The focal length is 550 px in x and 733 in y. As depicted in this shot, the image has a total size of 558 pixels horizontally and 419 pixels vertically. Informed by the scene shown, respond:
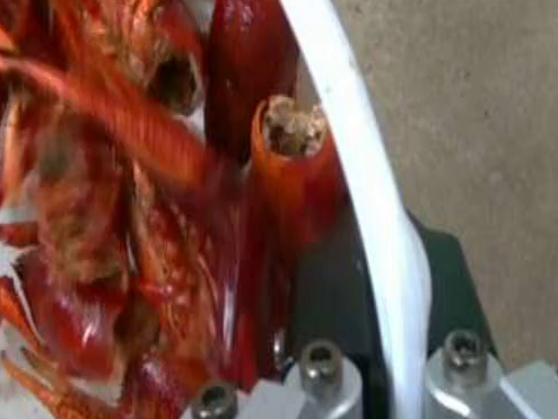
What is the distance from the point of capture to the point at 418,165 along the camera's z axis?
2.484 feet

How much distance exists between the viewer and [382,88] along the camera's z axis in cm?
76.0

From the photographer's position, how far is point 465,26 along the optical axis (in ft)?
2.327

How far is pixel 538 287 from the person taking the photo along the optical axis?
692mm

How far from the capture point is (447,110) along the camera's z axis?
0.730m

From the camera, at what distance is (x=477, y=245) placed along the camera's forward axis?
2.383ft
